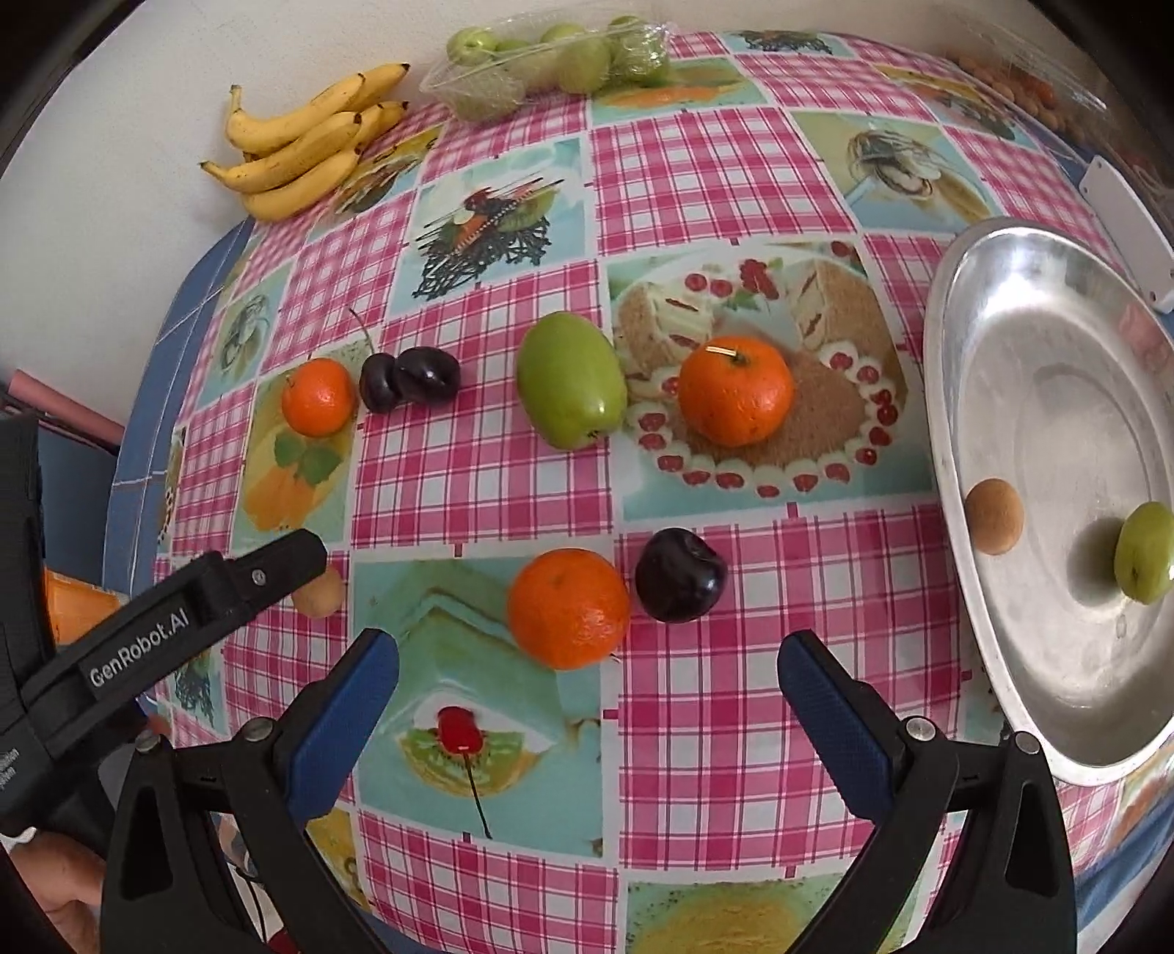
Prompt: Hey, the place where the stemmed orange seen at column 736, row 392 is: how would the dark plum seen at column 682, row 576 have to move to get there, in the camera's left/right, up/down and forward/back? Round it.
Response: 2 cm right; 5 cm up; 0 cm back

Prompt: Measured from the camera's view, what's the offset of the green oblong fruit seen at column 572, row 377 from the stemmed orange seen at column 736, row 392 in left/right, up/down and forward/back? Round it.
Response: 5 cm left; 1 cm up; 1 cm forward

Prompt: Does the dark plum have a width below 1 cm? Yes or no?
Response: no

